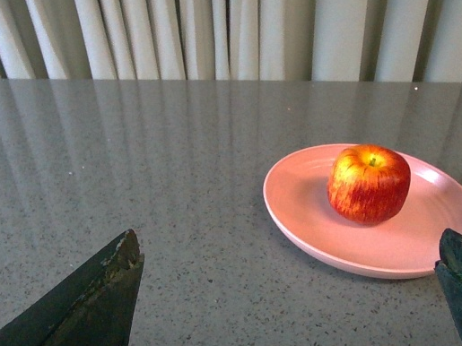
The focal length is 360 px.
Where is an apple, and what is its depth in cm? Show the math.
Position in the image: (368, 185)
Edges: (330, 171), (406, 197)
Apparent size = √((406 − 330)² + (197 − 171)²) = 80 px
Actual size ≈ 6.7 cm
Depth = focal length × actual size ÷ apparent size = 360 × 6.7 ÷ 80 = 30.1 cm
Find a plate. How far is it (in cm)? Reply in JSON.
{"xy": [414, 245], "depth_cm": 30.6}
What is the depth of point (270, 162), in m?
0.44
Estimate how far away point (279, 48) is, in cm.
69.8
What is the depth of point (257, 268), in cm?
28.8
